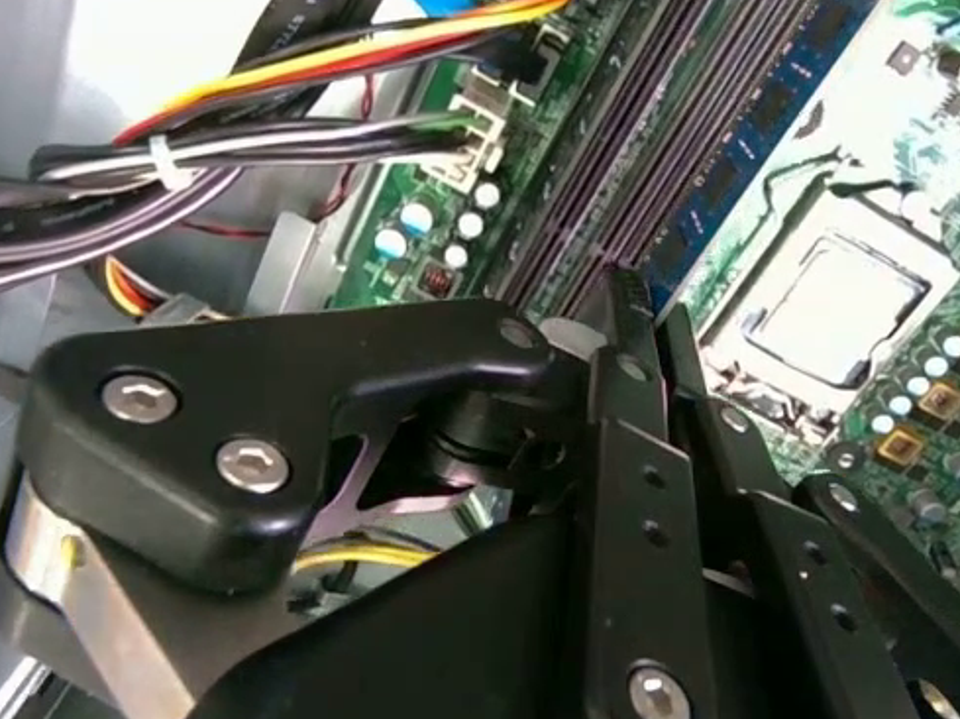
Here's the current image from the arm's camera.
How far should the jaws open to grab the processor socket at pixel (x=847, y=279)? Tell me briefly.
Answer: 54 millimeters or so.
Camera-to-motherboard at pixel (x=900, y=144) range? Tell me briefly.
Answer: 188 millimeters, roughly.
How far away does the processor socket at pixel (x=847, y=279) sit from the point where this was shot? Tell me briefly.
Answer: Close to 201 millimeters.
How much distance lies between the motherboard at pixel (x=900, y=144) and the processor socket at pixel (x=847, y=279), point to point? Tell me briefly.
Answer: 35 millimeters or so.
